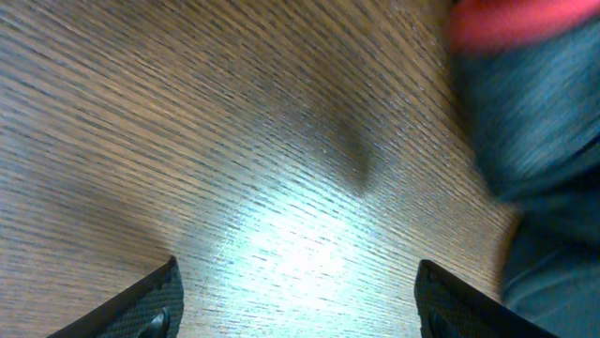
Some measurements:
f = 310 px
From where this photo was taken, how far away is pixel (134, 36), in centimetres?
About 6.3 centimetres from the camera.
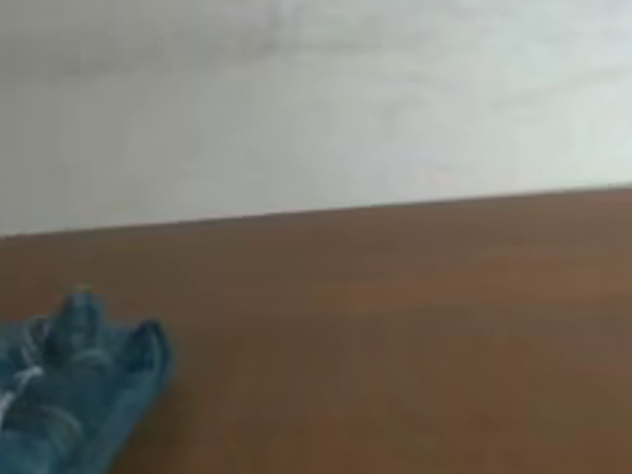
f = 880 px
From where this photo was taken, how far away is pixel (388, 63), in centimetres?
About 59.4 centimetres from the camera.
